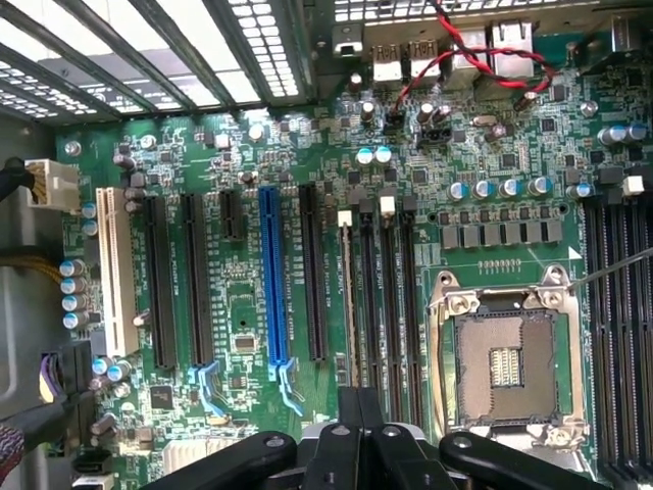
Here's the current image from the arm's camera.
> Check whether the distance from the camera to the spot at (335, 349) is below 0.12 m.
nope
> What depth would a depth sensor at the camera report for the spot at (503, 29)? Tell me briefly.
About 0.174 m from the camera.
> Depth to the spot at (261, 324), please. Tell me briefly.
Around 0.212 m.
